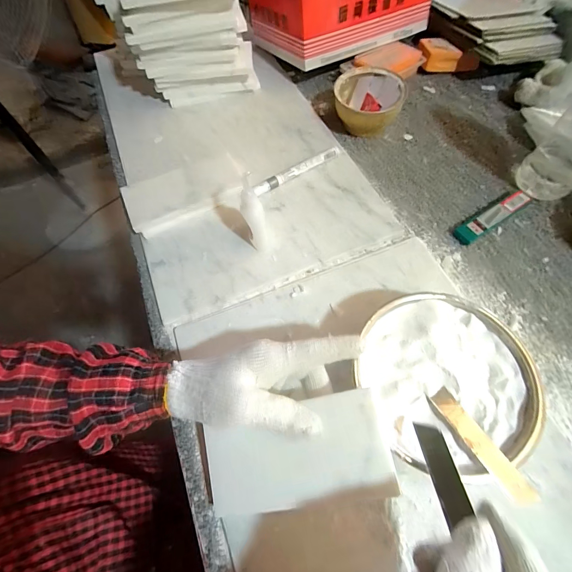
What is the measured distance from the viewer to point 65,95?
181.3 centimetres

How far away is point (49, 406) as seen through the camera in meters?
0.247

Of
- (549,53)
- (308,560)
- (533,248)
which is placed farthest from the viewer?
(549,53)

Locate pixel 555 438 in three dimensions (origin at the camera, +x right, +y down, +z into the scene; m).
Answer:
(0.239, 0.136, 0.284)

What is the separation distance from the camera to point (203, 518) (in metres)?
0.279

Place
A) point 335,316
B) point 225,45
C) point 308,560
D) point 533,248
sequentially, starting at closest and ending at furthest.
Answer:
point 308,560, point 335,316, point 533,248, point 225,45

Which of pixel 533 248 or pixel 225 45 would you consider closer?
pixel 533 248

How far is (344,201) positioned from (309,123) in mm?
164

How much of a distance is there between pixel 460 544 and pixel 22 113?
2407mm

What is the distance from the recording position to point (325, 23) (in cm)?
47.8

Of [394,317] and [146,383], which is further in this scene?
[394,317]

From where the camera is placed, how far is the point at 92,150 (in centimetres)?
177.7

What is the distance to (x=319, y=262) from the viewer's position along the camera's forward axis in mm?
383

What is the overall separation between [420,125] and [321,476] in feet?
1.619

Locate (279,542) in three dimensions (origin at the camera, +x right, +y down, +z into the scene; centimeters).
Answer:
(-0.5, 21.0, 26.1)

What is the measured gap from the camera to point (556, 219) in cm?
40.6

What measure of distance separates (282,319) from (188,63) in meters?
0.400

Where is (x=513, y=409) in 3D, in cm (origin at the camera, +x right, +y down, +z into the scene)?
(18.4, 9.9, 25.8)

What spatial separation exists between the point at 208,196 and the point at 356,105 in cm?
25.5

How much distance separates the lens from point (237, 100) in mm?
518

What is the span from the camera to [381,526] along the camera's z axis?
0.261 m

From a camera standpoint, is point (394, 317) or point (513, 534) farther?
point (394, 317)

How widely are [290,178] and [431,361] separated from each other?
0.289 m
